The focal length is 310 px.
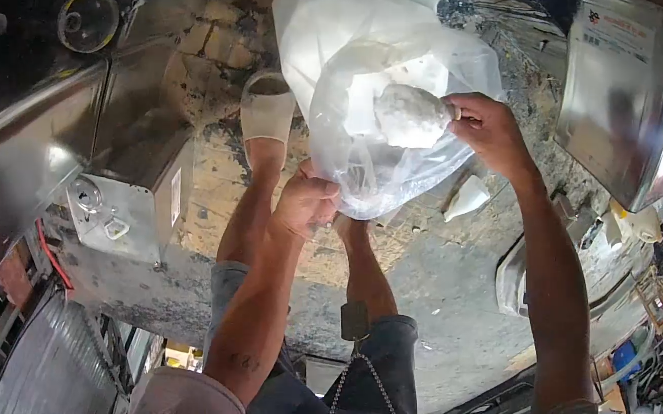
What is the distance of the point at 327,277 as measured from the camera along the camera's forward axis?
1.129m

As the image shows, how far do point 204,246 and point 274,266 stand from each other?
2.243 ft

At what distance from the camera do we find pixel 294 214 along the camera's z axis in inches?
15.44

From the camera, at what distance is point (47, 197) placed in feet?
2.749

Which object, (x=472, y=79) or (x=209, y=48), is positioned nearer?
(x=472, y=79)

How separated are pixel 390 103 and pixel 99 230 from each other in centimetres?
65.5

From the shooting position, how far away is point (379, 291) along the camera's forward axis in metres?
0.709

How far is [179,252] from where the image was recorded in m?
1.008

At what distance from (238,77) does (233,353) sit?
1.988ft

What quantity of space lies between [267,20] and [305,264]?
2.609ft

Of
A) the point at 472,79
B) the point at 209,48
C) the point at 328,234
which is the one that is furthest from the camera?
the point at 328,234

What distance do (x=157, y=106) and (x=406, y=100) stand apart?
60.8 cm

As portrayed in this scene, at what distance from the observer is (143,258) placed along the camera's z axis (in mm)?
626

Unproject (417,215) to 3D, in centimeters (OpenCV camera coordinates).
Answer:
(26.9, 2.9, 95.1)

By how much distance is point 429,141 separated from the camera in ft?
1.208

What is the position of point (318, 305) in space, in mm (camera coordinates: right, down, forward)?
(-48, 406, 1234)

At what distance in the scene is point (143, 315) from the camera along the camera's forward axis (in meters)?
1.269

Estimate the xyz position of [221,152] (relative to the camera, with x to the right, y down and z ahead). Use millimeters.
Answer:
(-293, -146, 786)

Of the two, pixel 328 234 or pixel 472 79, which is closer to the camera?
pixel 472 79

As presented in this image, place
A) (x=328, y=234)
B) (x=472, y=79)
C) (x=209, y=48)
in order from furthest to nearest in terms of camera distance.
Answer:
(x=328, y=234) → (x=209, y=48) → (x=472, y=79)

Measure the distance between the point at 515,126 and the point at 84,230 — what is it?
86.1cm

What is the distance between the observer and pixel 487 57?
415 mm
